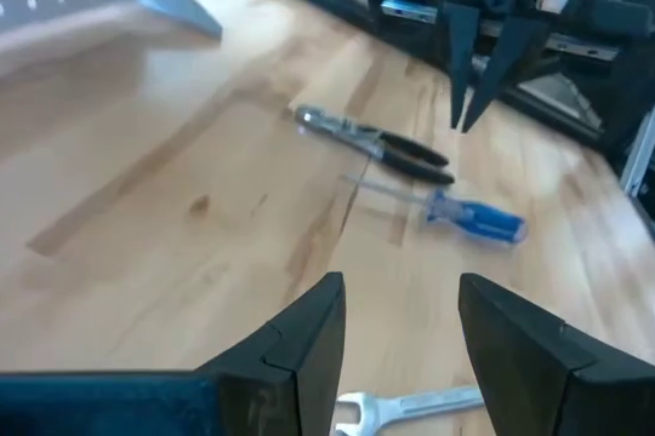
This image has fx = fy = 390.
my fingertips and the pliers at (398, 151): how far apart?

275 millimetres.

side-to-side offset of the screwdriver at (477, 217) from fingertips

Right: 77 millimetres.

Could you estimate how far the wrench at (382, 411) is from the fingertips of the gripper?

102 millimetres.

how far ahead of the gripper tips is the screwdriver at (477, 217) along its axis

204 millimetres.

